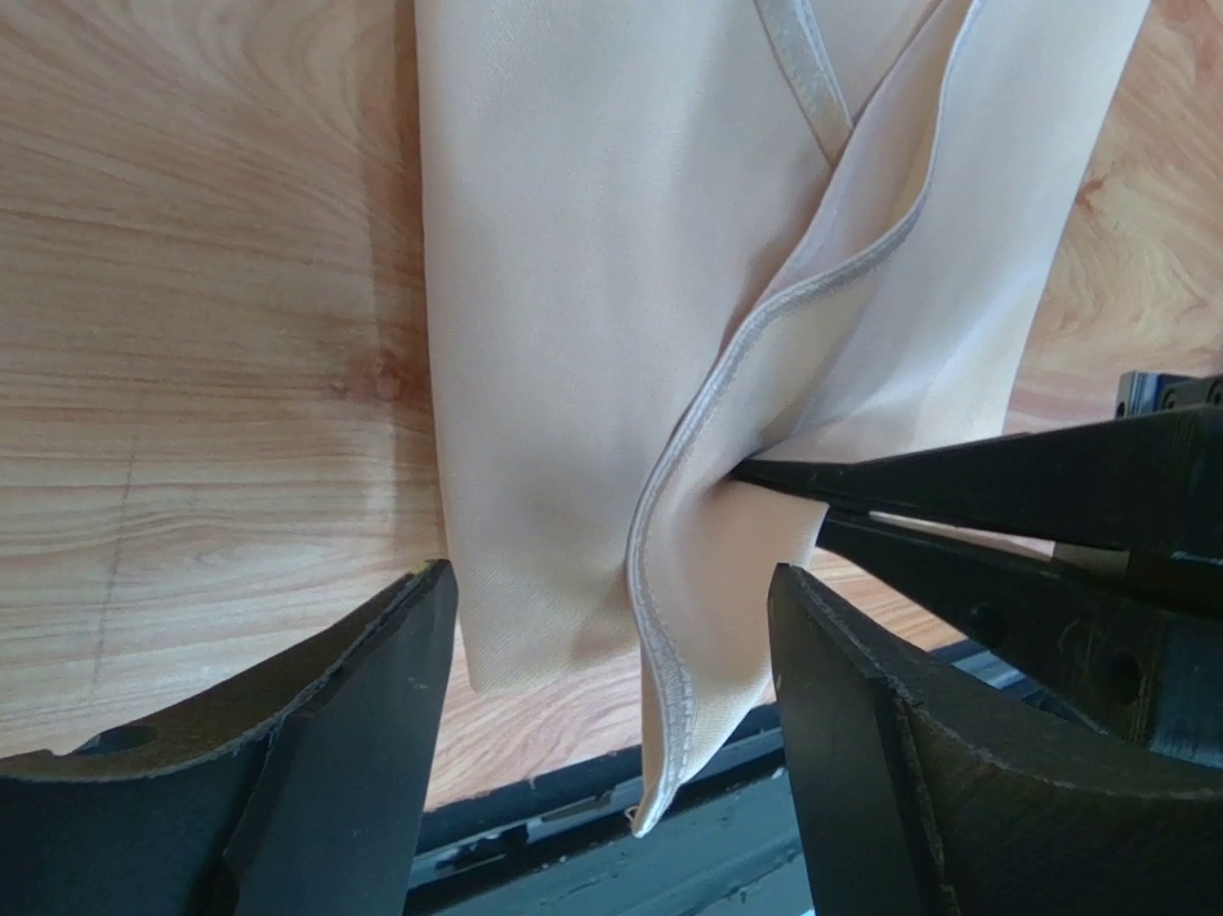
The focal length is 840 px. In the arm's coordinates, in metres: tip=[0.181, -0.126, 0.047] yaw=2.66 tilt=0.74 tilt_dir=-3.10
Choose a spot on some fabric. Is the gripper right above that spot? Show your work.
Fabric: at (726, 291)
Going straight down, the gripper lands at: (511, 498)
Offset right in the image ≈ 0.060 m
Offset up in the image ≈ 0.032 m
Image right, in the arm's axes = (cos(yaw), sin(yaw)) = (cos(2.66), sin(2.66)) = (-0.886, 0.463)
Image up, in the arm's axes = (-sin(yaw), cos(yaw)) = (-0.463, -0.886)
Move = offset right × image right + offset up × image up = 0.060 × (-0.886, 0.463) + 0.032 × (-0.463, -0.886) = (-0.068, -0.001) m
Target = tip + move = (0.181, -0.126) + (-0.068, -0.001) = (0.113, -0.127) m
Distance to move = √((-0.068)² + (-0.001)²) = 0.068 m
Lined up (within 0.02 m)? 0.068 ≥ 0.02, so no
